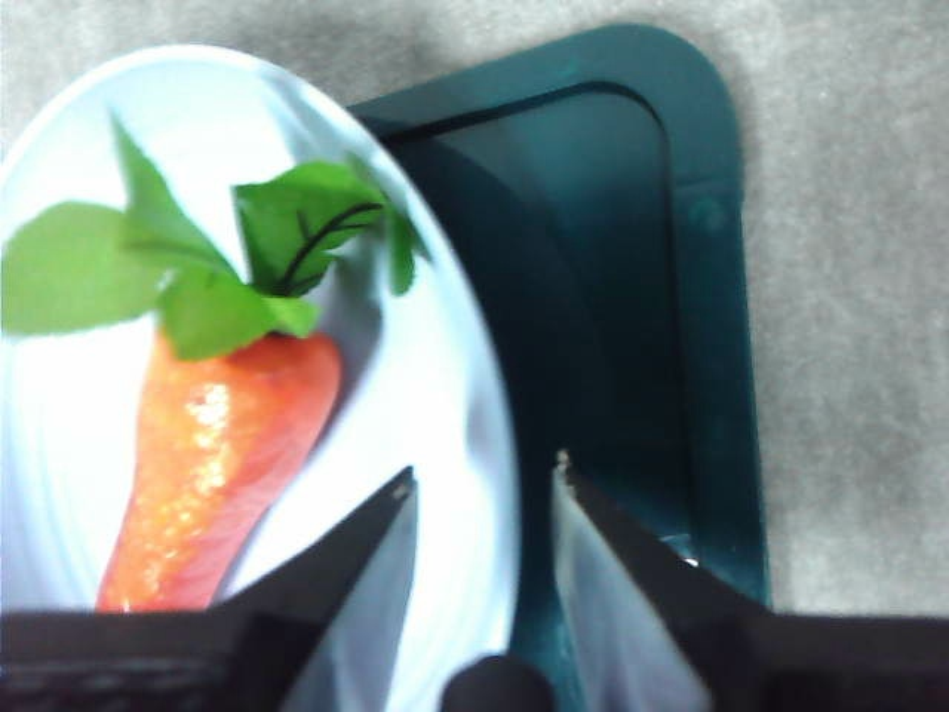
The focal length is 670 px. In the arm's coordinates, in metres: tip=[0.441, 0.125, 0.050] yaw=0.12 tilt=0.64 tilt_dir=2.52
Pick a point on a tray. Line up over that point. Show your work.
Tray: at (653, 297)
Going straight down, the gripper lands at: (491, 514)
Gap right in the image ~ 0.025 m
Gap up in the image ~ 0.041 m
Image right, in the arm's axes = (cos(yaw), sin(yaw)) = (cos(0.12), sin(0.12)) = (0.993, 0.120)
Image up, in the arm's axes = (-sin(yaw), cos(yaw)) = (-0.120, 0.993)
Move = gap right * image right + gap up * image up = 0.025 * (0.993, 0.120) + 0.041 * (-0.120, 0.993) = (0.020, 0.044) m
New position = tip + move = (0.441, 0.125) + (0.020, 0.044) = (0.461, 0.169) m
Distance to move = sqrt(0.020**2 + 0.044**2) = 0.048 m
Lined up to begin with (within 0.02 m)? 0.048 >= 0.02, so no
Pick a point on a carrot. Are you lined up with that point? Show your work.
Carrot: at (224, 462)
Going straight down, the gripper lands at: (491, 514)
Gap right in the image ~ -0.057 m
Gap up in the image ~ 0.007 m
Image right, in the arm's axes = (cos(yaw), sin(yaw)) = (cos(0.12), sin(0.12)) = (0.993, 0.120)
Image up, in the arm's axes = (-sin(yaw), cos(yaw)) = (-0.120, 0.993)
Move = gap right * image right + gap up * image up = -0.057 * (0.993, 0.120) + 0.007 * (-0.120, 0.993) = (-0.057, 0.000) m
New position = tip + move = (0.441, 0.125) + (-0.057, 0.000) = (0.384, 0.125) m
Distance to move = sqrt((-0.057)**2 + 0.000**2) = 0.057 m
Lined up (within 0.02 m)? 0.057 >= 0.02, so no
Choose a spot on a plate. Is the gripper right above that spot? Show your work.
Plate: at (447, 373)
Going straight down, the gripper lands at: (491, 514)
Gap right in the image ~ -0.018 m
Gap up in the image ~ 0.026 m
Image right, in the arm's axes = (cos(yaw), sin(yaw)) = (cos(0.12), sin(0.12)) = (0.993, 0.120)
Image up, in the arm's axes = (-sin(yaw), cos(yaw)) = (-0.120, 0.993)
Move = gap right * image right + gap up * image up = -0.018 * (0.993, 0.120) + 0.026 * (-0.120, 0.993) = (-0.021, 0.024) m
New position = tip + move = (0.441, 0.125) + (-0.021, 0.024) = (0.420, 0.149) m
Distance to move = sqrt((-0.021)**2 + 0.024**2) = 0.032 m
Lined up (within 0.02 m)? 0.032 >= 0.02, so no
